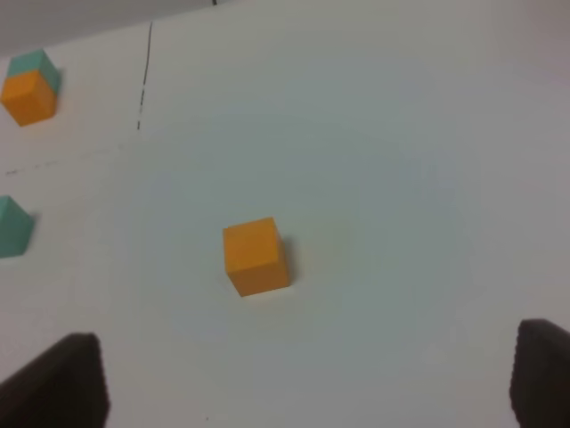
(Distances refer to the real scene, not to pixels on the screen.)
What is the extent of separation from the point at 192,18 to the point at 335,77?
0.242 meters

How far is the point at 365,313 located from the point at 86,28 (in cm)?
56.3

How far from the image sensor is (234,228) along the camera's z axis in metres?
0.401

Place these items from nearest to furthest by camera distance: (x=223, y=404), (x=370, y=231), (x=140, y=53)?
(x=223, y=404), (x=370, y=231), (x=140, y=53)

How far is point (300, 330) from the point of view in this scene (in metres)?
0.382

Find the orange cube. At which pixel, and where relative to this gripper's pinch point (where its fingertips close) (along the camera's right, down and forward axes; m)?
(256, 257), offset (-0.023, -0.002, 0.261)

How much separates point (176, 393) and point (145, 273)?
11.2 cm

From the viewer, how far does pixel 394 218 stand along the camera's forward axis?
1.404ft

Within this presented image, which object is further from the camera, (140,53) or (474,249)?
(140,53)

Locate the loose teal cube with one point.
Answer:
(13, 227)

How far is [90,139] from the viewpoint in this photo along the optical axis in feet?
1.875

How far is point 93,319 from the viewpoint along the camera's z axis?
423mm

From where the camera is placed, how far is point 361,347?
0.365 meters

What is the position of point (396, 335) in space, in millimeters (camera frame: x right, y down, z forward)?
(77, 80, 365)

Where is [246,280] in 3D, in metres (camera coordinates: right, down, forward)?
(-0.027, 0.046, 0.391)

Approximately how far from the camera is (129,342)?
1.322 feet

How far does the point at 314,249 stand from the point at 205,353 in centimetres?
11.5

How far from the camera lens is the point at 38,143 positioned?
1.919 ft

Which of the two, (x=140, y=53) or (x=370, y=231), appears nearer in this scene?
(x=370, y=231)
